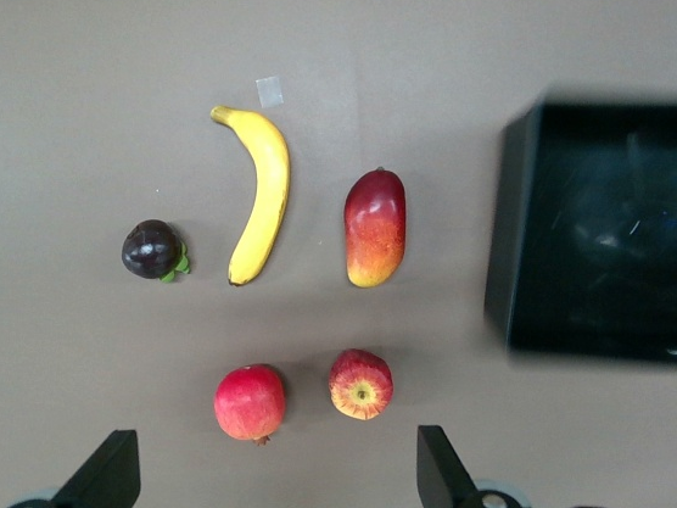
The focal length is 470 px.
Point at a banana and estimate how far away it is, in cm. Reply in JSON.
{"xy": [259, 135], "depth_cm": 48.1}
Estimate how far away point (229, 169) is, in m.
0.52
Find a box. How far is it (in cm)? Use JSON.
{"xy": [592, 263], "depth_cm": 51.5}
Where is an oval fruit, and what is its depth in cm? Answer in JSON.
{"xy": [375, 205], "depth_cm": 46.1}
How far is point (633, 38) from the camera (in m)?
0.48
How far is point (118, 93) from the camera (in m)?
0.51
